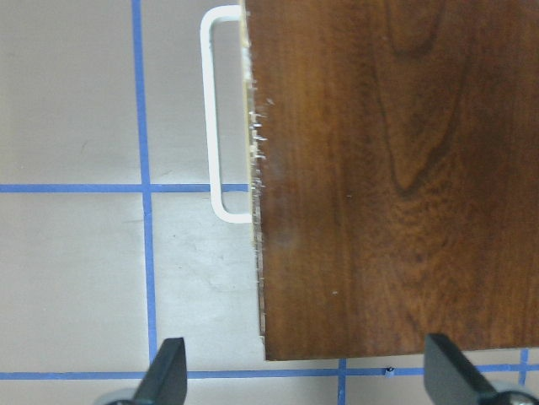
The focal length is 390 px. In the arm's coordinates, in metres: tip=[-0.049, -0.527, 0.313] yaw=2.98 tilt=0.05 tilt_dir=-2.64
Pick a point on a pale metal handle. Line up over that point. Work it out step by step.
Pale metal handle: at (225, 13)
Where the gripper would land: (285, 275)
Gap right in the image ≈ -0.039 m
Gap up in the image ≈ 0.191 m
Image right, in the arm's axes = (cos(yaw), sin(yaw)) = (cos(2.98), sin(2.98)) = (-0.987, 0.161)
Image up, in the arm's axes = (-sin(yaw), cos(yaw)) = (-0.161, -0.987)
Move = gap right * image right + gap up * image up = -0.039 * (-0.987, 0.161) + 0.191 * (-0.161, -0.987) = (0.008, -0.195) m
Target = tip + move = (-0.049, -0.527) + (0.008, -0.195) = (-0.041, -0.722) m
Length of the move = sqrt(0.008^2 + (-0.195)^2) = 0.195 m
Lined up before moving (within 0.02 m)? 0.195 >= 0.02, so no
